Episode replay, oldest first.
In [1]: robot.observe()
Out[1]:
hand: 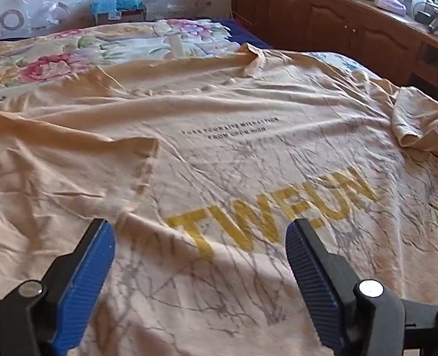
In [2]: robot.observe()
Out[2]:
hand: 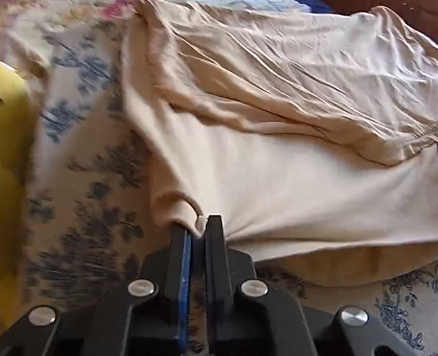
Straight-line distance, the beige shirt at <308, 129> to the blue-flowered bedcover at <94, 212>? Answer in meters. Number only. 0.188
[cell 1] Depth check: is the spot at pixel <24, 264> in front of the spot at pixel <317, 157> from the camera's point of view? Yes.
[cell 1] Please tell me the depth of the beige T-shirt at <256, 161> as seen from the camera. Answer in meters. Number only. 0.281
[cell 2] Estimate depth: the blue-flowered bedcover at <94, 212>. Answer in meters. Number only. 0.207
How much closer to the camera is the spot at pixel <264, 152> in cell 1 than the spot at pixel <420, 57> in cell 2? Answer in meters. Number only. 0.126
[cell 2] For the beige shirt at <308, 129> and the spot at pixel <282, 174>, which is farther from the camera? beige shirt at <308, 129>
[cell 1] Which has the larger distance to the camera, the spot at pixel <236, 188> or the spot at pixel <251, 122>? spot at pixel <251, 122>
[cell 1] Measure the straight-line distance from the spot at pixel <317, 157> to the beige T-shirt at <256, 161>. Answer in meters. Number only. 0.062
